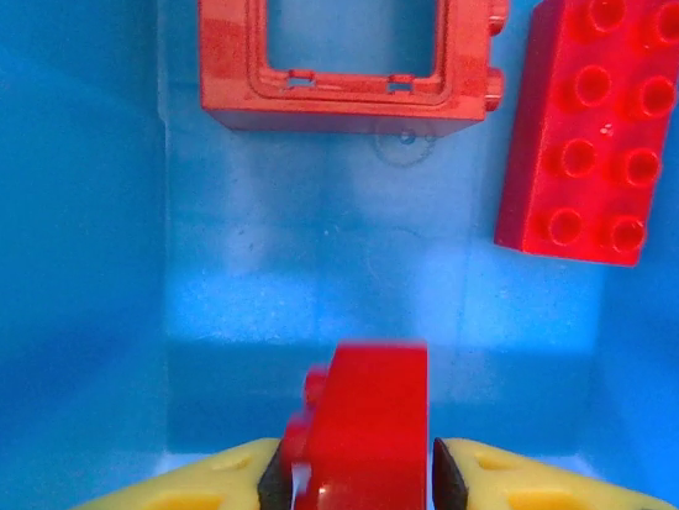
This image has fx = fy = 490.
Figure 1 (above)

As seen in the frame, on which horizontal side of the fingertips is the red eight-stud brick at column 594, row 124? Right
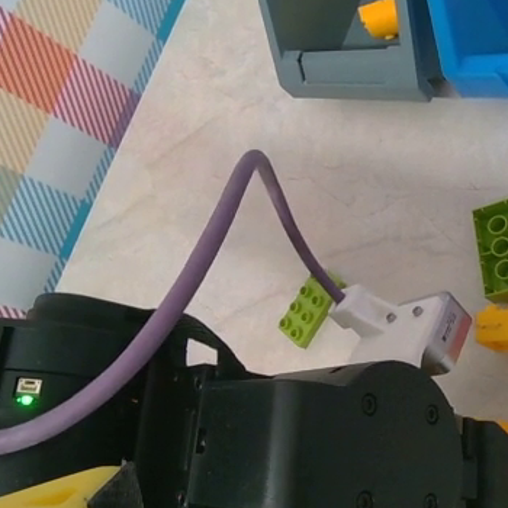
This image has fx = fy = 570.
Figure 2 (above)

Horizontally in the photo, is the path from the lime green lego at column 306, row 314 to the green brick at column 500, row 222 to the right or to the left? Right
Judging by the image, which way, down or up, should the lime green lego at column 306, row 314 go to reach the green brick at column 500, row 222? Up
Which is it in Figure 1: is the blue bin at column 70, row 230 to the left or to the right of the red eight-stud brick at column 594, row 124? Left
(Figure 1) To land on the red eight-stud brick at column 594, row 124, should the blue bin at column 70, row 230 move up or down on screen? Up
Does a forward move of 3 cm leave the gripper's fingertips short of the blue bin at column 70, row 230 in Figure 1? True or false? False
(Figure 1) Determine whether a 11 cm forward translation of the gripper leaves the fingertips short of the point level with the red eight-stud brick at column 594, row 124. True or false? False
